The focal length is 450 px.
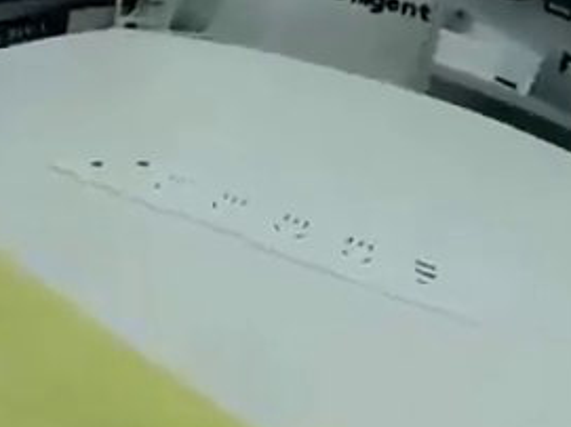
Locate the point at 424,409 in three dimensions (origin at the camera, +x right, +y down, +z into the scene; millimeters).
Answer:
(59, 79, 164)

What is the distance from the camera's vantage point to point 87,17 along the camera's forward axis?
2.063 metres

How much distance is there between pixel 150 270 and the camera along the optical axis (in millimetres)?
206

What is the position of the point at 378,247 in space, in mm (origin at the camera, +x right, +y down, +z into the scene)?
(56, 20, 266)

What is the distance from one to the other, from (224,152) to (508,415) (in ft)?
0.888

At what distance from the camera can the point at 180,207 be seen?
26.3 cm

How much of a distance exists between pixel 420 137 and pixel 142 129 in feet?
1.023

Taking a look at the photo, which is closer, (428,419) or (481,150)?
(428,419)

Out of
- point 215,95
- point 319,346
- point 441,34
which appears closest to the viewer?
point 319,346

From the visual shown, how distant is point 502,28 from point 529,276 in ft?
7.370

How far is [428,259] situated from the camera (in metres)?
0.265

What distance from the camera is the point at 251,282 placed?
214 mm

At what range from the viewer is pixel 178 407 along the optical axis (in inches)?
5.55

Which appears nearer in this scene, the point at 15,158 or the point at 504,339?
the point at 504,339

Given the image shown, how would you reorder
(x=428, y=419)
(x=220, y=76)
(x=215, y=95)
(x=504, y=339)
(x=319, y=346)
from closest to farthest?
(x=428, y=419), (x=319, y=346), (x=504, y=339), (x=215, y=95), (x=220, y=76)

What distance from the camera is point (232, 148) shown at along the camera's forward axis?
0.356 m

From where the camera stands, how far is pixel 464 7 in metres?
2.032

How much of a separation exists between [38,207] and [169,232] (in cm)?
8.3

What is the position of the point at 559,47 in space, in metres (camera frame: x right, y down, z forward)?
(1.485, -0.897, 1.941)

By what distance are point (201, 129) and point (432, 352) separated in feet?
0.903

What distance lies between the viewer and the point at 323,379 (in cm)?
16.9

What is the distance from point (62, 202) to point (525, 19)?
8.028 feet

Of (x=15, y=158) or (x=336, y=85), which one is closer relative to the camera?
(x=15, y=158)
